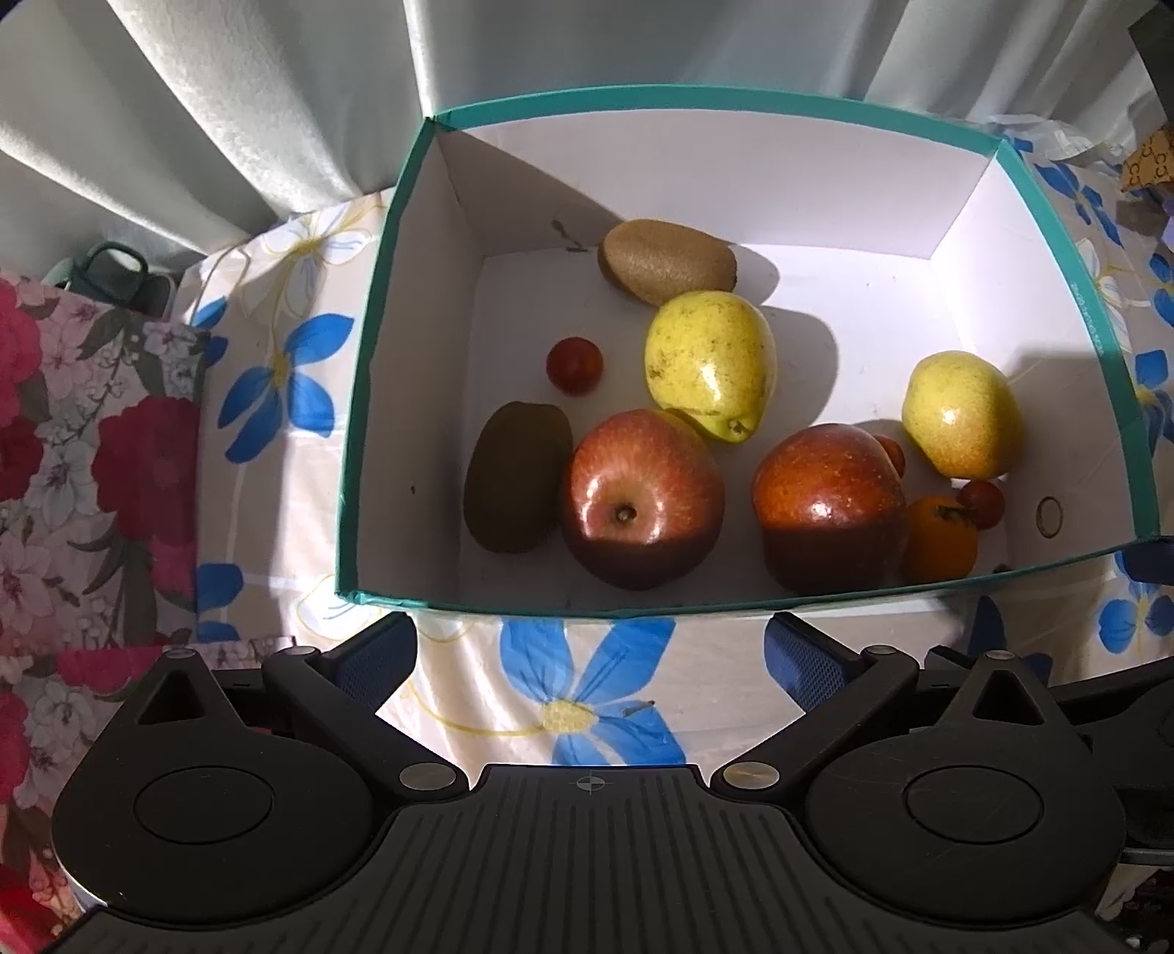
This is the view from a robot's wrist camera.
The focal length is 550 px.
> Which half of the picture would contain the part of the box at (886, 236), left or right, after a flip that keeps the left and right edges where they are?
right
> On the horizontal interval spanning the centers of the yellow pear at (711, 369) and the brown kiwi at (523, 448), which end, left or right, is the brown kiwi at (523, 448) at?
left
> If the image were mirrored left-to-right, which side would the yellow pear at (711, 369) be on relative to the brown kiwi at (523, 448), left or right?
left
> Moving the box at (886, 236) away from the photo's centre by pulling: which side is the puller on, left or right?
right
